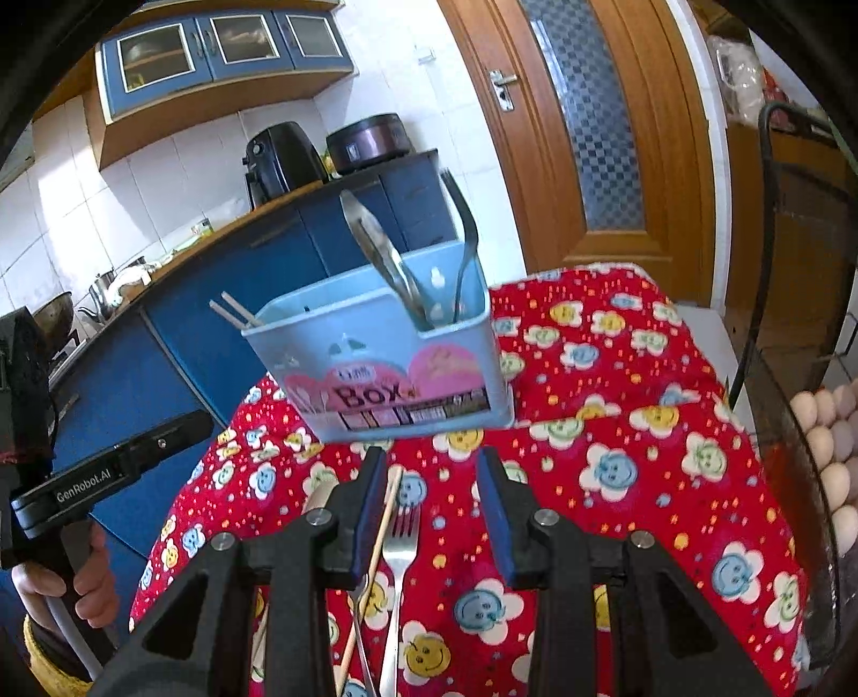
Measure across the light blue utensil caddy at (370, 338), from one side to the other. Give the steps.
Actual span ≈ 14.2 cm
Opposite edges: (355, 270), (393, 438)
Span in pixels = √((393 - 355)² + (438 - 270)²) = 172 px
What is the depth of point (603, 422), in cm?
20.7
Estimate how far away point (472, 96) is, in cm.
94.7
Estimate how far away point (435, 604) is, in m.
0.160
